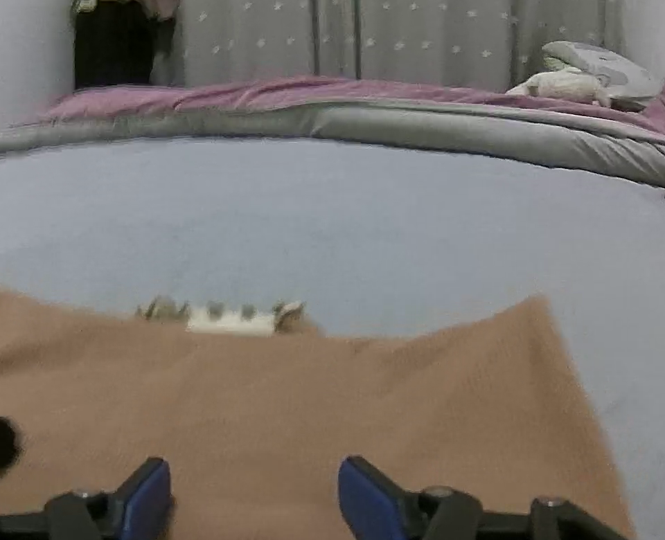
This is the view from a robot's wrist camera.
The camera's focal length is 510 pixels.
Query: Figure out the depth difference between the point at x=56, y=62 and the closer point at x=402, y=88
Result: Approximately 1.152 m
Query: Checking: how far is the point at x=432, y=374 from my camera right now?
Result: Approximately 0.202 m
Query: Which is further off, the point at x=655, y=189 or the point at x=152, y=93?
Result: The point at x=152, y=93
Query: What is the depth value of the point at x=271, y=88?
Result: Approximately 1.029 m
Query: Please report the distance between the lens and the point at x=591, y=97.
Result: Approximately 0.954 m
